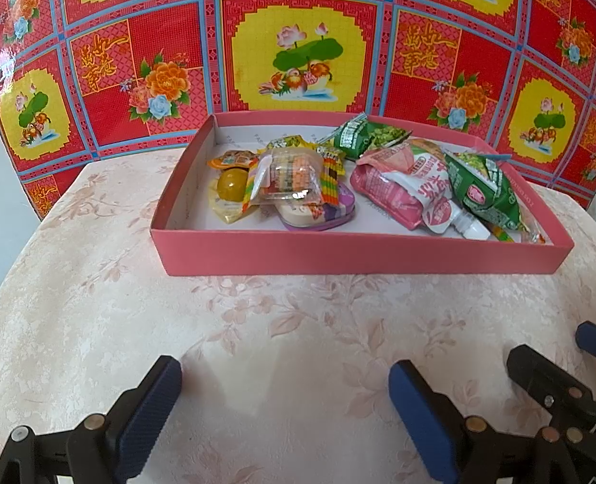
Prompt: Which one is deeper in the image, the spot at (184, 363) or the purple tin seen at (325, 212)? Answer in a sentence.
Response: Between the purple tin seen at (325, 212) and the spot at (184, 363), the one lying at greater depth is the purple tin seen at (325, 212).

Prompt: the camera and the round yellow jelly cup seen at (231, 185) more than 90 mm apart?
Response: Yes

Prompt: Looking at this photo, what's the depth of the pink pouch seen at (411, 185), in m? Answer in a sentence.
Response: The camera is separated from the pink pouch seen at (411, 185) by 0.170 m.

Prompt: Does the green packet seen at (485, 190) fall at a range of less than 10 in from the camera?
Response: Yes

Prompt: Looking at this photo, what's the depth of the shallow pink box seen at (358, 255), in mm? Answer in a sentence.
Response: Seen from the camera, the shallow pink box seen at (358, 255) lies at a depth of 142 mm.

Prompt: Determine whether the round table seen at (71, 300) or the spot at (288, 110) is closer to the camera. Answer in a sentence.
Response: Looking at the round table seen at (71, 300) and the spot at (288, 110), the camera sits closer to the round table seen at (71, 300).

